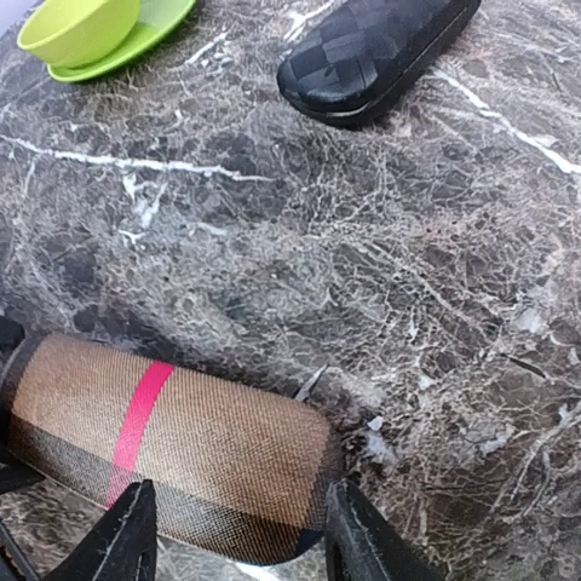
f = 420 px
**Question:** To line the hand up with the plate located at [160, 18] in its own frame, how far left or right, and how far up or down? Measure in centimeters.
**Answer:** 6.6 centimeters to the left / 16.6 centimeters up.

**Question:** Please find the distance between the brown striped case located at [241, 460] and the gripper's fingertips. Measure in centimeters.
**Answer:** Approximately 2.8 centimeters.

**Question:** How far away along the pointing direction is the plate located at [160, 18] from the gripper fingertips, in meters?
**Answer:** Approximately 0.291 meters.

